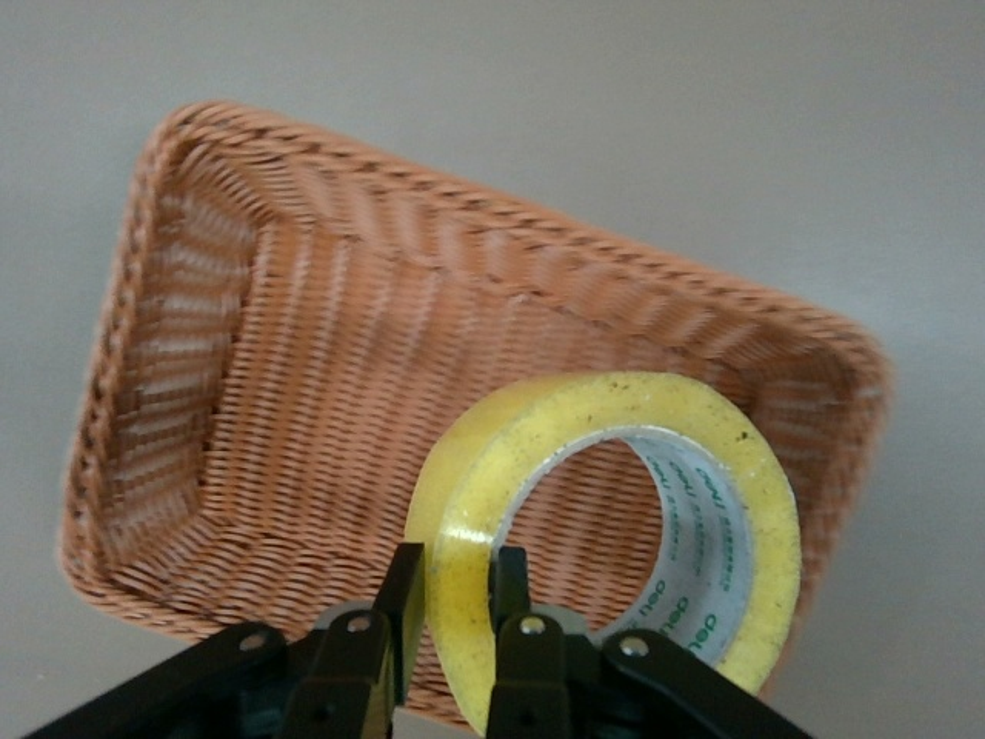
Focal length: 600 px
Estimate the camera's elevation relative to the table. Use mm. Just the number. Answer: 323
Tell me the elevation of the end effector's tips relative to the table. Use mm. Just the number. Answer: 169
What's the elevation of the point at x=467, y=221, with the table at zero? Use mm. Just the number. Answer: 51
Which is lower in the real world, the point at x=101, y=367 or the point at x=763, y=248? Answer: point at x=763, y=248
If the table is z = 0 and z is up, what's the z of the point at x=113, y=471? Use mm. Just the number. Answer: 50
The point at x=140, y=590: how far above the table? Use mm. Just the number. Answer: 52
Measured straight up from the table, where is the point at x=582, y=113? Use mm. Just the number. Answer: 0
